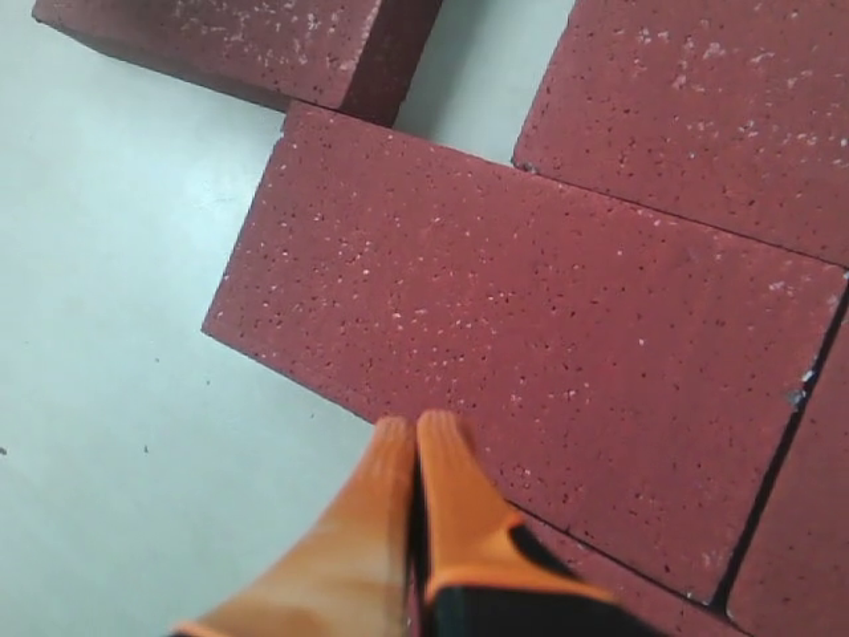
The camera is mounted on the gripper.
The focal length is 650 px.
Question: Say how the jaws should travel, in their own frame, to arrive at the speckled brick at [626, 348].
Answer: Using the gripper's own axes, the move from the fingertips to the speckled brick at [626, 348] is 0.076 metres right, 0.031 metres down and 0.114 metres forward.

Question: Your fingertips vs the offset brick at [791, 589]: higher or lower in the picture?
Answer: In the picture, the fingertips appear higher than the offset brick at [791, 589].

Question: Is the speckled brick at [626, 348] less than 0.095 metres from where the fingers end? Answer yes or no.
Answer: No

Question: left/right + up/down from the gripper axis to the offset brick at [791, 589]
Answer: To center the offset brick at [791, 589] on the tool axis, the gripper moves 0.117 metres right and 0.089 metres down.

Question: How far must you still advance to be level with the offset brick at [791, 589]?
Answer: In the pointing direction, the distance still to close between the jaws and the offset brick at [791, 589] is 0.059 metres.

